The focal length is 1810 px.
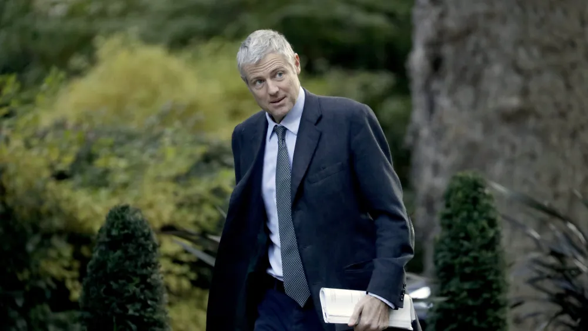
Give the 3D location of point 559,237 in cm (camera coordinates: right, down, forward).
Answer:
(184, 49, 1252)

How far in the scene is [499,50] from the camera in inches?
675

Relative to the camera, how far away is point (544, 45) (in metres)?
16.9

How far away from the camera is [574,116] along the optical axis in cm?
1712

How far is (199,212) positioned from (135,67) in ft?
22.9

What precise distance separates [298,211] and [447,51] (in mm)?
11470

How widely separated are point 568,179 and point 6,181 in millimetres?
7329

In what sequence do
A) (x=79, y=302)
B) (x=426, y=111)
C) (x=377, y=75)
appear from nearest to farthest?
(x=79, y=302), (x=426, y=111), (x=377, y=75)

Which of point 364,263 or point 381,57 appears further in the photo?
point 381,57

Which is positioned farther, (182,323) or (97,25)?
(97,25)

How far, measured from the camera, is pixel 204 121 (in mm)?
19172

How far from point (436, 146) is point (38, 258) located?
24.5 ft

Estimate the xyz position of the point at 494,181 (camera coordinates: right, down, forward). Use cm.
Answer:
(190, 15, 1712)

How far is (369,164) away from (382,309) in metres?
0.53

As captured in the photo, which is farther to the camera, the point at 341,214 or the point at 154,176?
the point at 154,176

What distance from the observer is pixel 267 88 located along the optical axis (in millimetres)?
6379

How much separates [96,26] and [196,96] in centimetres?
943

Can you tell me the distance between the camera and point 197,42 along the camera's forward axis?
28.2m

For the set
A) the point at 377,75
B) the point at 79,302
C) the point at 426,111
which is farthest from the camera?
the point at 377,75

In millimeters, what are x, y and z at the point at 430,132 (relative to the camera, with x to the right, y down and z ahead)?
(1374, -335, 18250)

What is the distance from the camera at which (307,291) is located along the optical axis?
6410 millimetres

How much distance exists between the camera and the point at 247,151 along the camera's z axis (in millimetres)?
6883

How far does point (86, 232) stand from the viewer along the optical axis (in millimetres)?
12336
